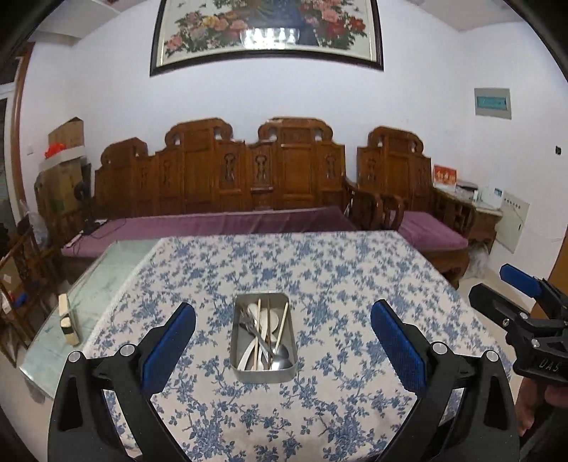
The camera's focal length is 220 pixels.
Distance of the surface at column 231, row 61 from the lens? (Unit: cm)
114.4 centimetres

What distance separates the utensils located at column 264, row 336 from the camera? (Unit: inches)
16.8 inches

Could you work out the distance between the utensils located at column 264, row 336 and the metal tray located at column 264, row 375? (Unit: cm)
10.4 centimetres

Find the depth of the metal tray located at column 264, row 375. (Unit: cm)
33.1 centimetres

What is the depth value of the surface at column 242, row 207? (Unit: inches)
58.5 inches

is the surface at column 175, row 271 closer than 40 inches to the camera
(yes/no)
Yes

